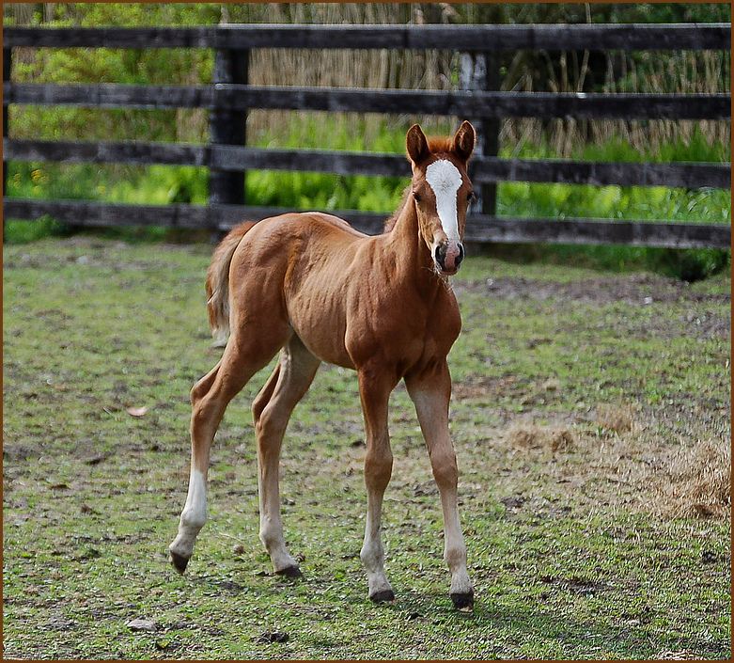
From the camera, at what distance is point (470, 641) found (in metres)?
7.71

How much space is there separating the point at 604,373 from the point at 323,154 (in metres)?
6.97

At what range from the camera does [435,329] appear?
27.6ft

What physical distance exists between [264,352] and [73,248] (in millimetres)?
13183

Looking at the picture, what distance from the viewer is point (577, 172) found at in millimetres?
18969

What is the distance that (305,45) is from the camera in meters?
21.4

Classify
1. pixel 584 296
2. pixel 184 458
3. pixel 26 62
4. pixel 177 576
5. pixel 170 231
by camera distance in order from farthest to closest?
pixel 26 62
pixel 170 231
pixel 584 296
pixel 184 458
pixel 177 576

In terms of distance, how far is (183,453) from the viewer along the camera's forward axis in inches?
479

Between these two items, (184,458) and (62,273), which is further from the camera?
(62,273)

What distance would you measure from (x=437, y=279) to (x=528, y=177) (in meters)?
11.1

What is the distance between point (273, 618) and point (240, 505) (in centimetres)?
259

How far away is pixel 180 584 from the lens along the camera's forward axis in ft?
28.9

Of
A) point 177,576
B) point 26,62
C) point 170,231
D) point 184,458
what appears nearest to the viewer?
point 177,576

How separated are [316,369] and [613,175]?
361 inches

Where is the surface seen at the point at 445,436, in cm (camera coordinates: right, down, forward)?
(30, 40, 851)

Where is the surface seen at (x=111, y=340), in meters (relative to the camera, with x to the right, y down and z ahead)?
(-1.86, 0.07, 16.33)

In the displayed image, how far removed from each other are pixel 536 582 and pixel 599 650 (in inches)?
49.1

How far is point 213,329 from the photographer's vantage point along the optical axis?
10.4 m

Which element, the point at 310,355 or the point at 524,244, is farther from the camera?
the point at 524,244

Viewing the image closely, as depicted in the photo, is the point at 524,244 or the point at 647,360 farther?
the point at 524,244

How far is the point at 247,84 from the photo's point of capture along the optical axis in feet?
73.3

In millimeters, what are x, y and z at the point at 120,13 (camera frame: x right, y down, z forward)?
(-3152, -4066, 28687)

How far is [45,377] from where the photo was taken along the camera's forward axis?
14586 millimetres
